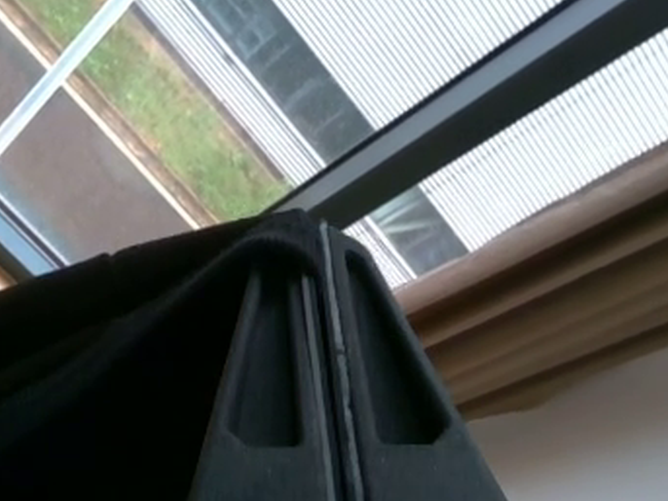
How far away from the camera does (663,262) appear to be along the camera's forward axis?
0.74 m

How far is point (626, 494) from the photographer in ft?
2.42

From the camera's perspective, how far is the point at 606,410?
2.701 ft

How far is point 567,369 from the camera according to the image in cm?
88.7

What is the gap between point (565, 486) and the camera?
2.582ft

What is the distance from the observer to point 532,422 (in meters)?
0.88
